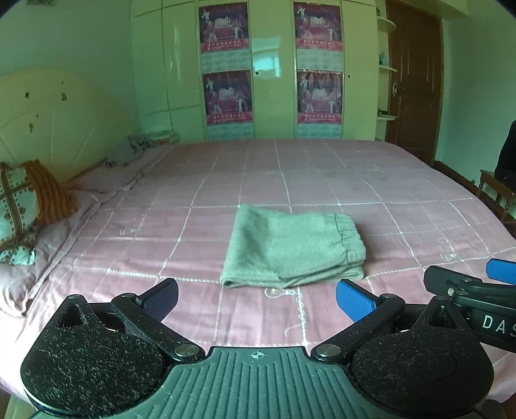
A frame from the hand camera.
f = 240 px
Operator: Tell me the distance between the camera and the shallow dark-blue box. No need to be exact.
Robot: There isn't a shallow dark-blue box in this view.
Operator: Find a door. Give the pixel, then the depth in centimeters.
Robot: 413,81, 193 cm
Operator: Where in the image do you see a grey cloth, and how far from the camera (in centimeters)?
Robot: 129,151, 120 cm
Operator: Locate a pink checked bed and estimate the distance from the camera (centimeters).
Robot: 290,174, 93 cm
